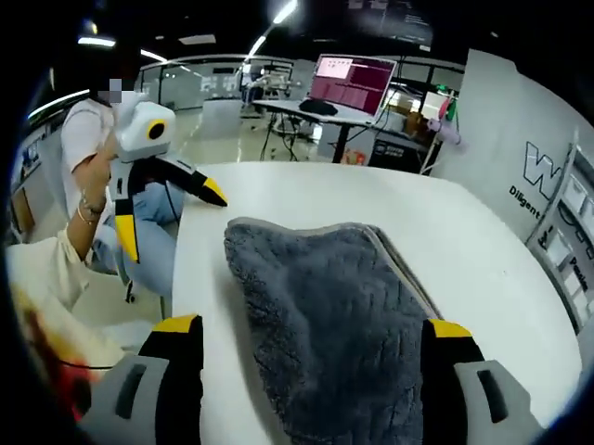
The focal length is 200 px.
Q1. Compute the depth of the surface at (271, 362) in camera coordinates. Tell me briefly.
A1. Along the camera's viewing axis, the surface at (271, 362) is 0.3 ft out.

Q2. am i right that the surface at (298, 253) is further from camera than the surface at (206, 119)
True or false?
A2. False.

Q3. does the surface at (176, 95) sit closer to the lens than the surface at (166, 128) does
True or false?
A3. False.

Q4. Please determine how far apart the surface at (298, 253) and the surface at (180, 98) are. Tell me briefly.
A4. The real-world distance between the surface at (298, 253) and the surface at (180, 98) is approximately 21.4 ft.

Q5. What's the distance from my viewpoint to the surface at (180, 98)? Tell me briefly.
A5. In camera coordinates, the surface at (180, 98) has a depth of 12.5 ft.

Q6. Compute the depth of the surface at (434, 164) in camera coordinates. Tell me briefly.
A6. Relative to the camera, the surface at (434, 164) sits at a depth of 7.0 ft.

